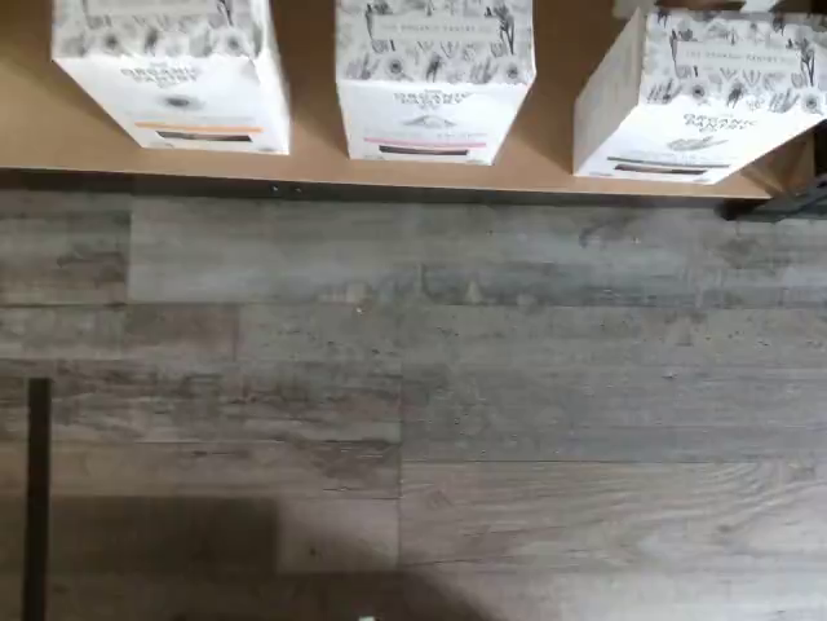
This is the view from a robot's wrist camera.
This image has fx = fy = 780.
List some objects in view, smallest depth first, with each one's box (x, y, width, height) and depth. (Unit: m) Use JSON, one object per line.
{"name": "white printed box", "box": [336, 0, 200, 164], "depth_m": 0.476}
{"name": "white printed box", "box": [574, 9, 253, 175], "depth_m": 0.478}
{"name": "white printed box", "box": [52, 0, 237, 154], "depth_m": 0.488}
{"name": "brown shelf", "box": [0, 0, 813, 199], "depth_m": 0.641}

